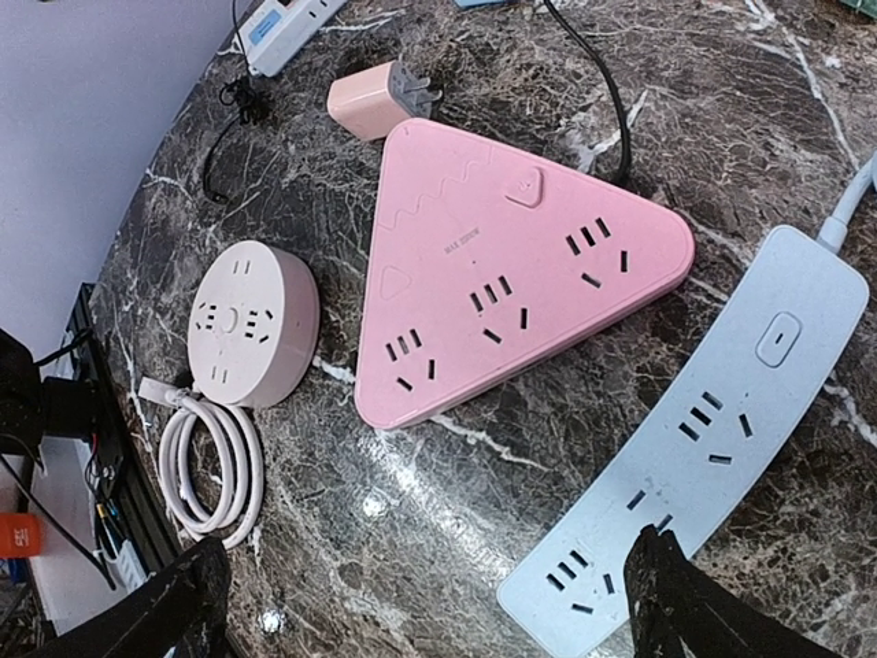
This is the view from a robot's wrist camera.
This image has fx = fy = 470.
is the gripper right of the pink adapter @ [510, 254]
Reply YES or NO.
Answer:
NO.
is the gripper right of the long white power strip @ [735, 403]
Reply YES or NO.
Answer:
NO.
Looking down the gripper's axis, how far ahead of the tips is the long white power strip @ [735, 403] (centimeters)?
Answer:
Roughly 4.3 cm.
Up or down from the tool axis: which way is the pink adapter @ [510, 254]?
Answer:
Up.
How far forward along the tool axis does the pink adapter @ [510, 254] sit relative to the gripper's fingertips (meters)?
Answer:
About 0.103 m.
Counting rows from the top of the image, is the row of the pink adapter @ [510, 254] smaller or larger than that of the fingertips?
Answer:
Smaller.
